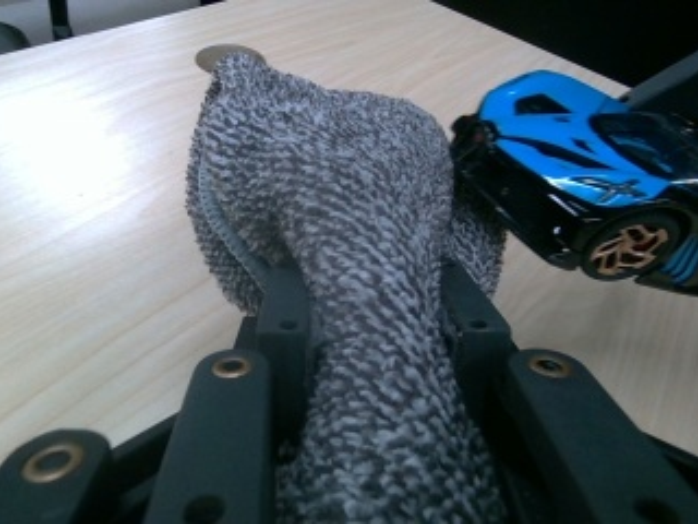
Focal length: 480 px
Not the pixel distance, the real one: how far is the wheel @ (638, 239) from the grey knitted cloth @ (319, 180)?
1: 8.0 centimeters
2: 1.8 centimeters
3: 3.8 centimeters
1
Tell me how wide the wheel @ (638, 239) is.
2.4 centimeters
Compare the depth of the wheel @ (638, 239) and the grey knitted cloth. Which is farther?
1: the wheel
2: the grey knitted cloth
1
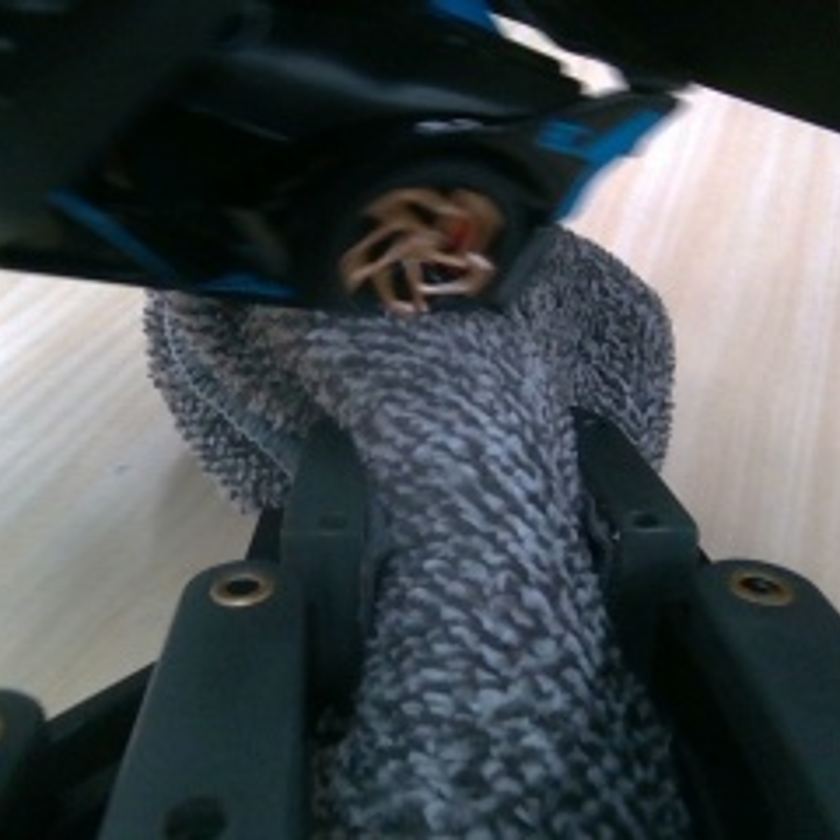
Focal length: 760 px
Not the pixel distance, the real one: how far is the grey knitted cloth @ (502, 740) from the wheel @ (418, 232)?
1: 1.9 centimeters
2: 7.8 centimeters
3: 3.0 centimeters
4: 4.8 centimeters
4
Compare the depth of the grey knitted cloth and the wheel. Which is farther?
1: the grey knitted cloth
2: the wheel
2
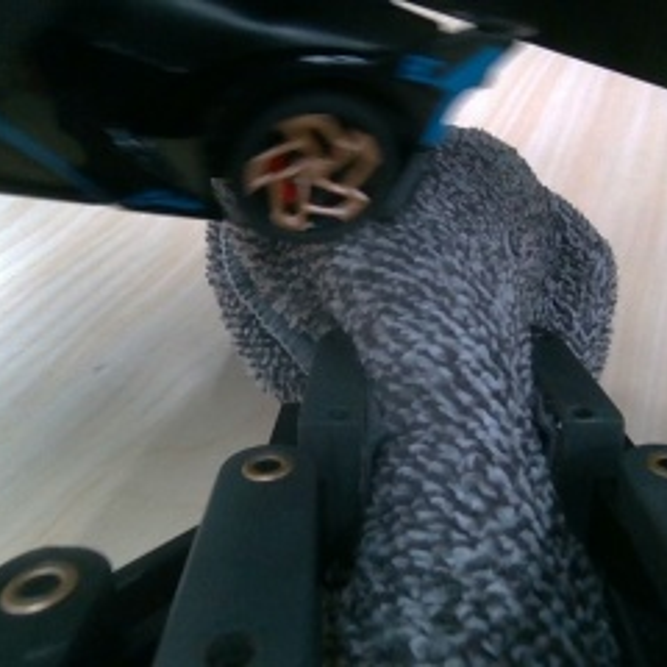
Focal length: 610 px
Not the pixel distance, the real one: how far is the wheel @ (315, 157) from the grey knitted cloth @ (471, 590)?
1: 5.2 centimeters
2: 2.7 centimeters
1
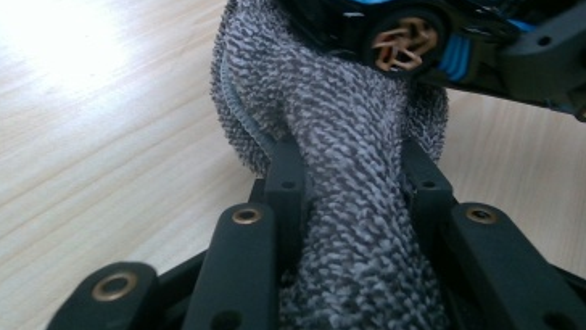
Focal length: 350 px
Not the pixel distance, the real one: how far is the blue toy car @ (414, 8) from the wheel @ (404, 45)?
0.9 centimeters
